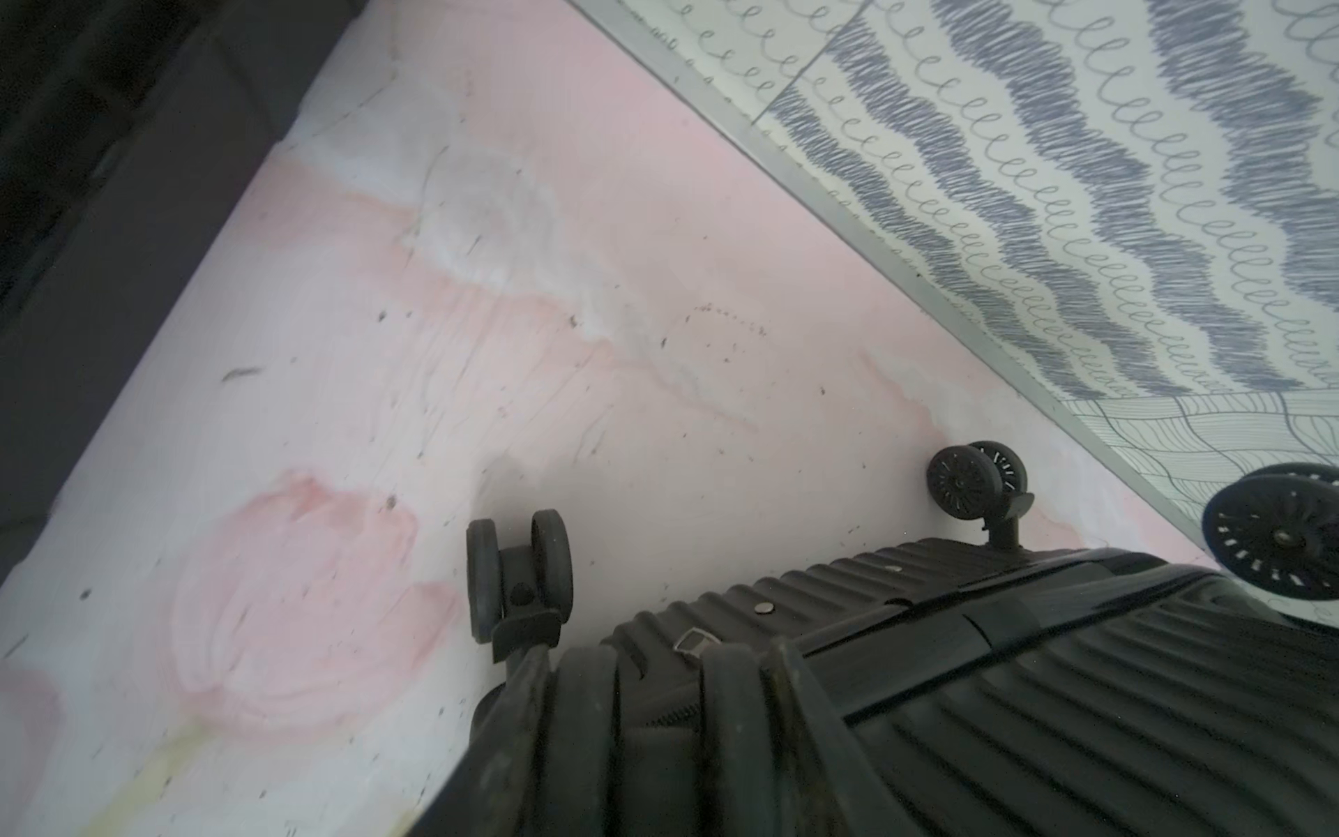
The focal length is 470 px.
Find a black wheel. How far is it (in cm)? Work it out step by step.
Position in the image: (964, 480)
Endpoints: (937, 502), (991, 460)
Apparent size = √((991 - 937)² + (502 - 460)²) = 68 px
Real size ≈ 4.8 cm
Distance = focal length · real size / apparent size = 470 · 4.8 / 68 = 33.2 cm
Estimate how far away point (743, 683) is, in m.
0.081
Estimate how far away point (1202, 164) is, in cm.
25.0
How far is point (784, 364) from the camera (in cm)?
32.0
